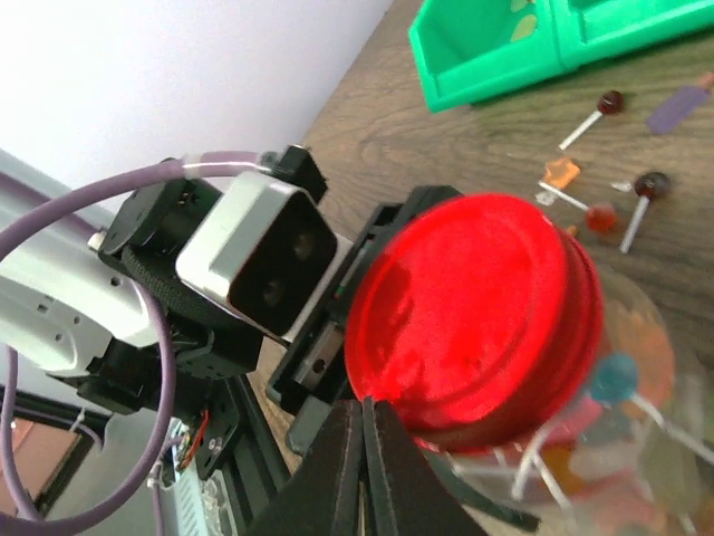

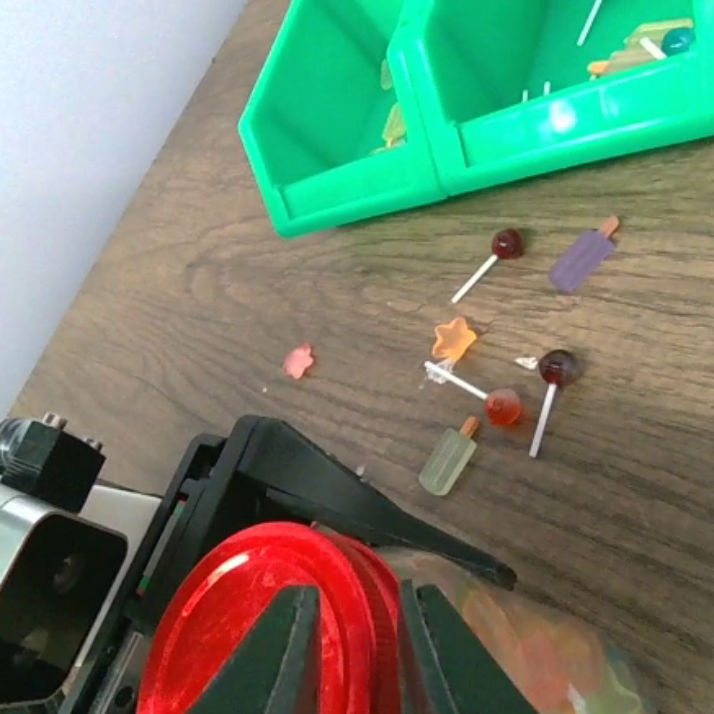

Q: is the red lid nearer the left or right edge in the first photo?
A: Right
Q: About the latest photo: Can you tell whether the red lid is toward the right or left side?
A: Left
